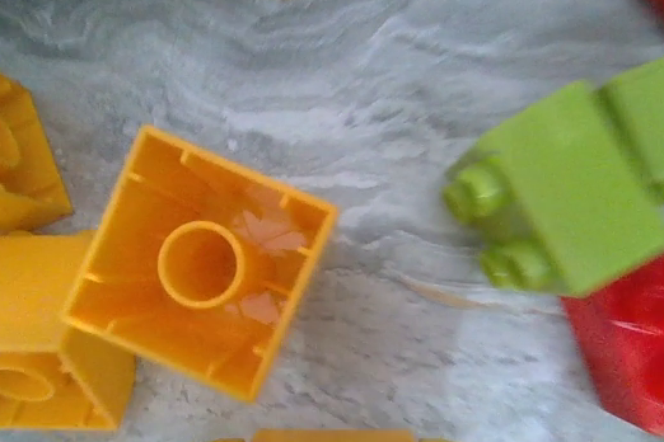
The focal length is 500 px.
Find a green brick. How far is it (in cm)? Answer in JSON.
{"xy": [550, 186], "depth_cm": 8.2}
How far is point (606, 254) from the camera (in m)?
0.082
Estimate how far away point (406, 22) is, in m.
0.114
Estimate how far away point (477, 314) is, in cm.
11.3
